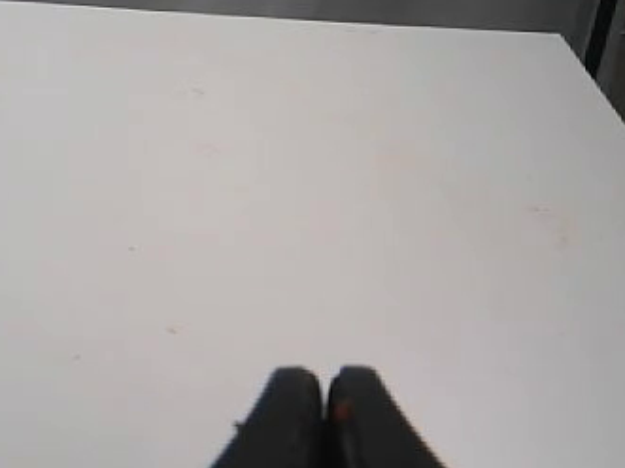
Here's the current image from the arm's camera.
The spot at pixel (410,151) is at a depth of 0.546 metres.
The camera sees the spot at pixel (471,310) at a depth of 0.427 metres.
The depth of the spot at pixel (95,451) is 0.337 metres.
The spot at pixel (542,125) lies at roughly 0.590 metres from the camera.
The spot at pixel (320,427) has a depth from the camera of 0.101 metres.
Measured in 3D, the distance from the spot at pixel (184,89) to the spot at pixel (542,125) is 0.228 metres.
The spot at pixel (280,389) and the spot at pixel (320,427) are 0.011 metres apart.
The estimated depth of the spot at pixel (280,389) from the camera is 0.111 metres.
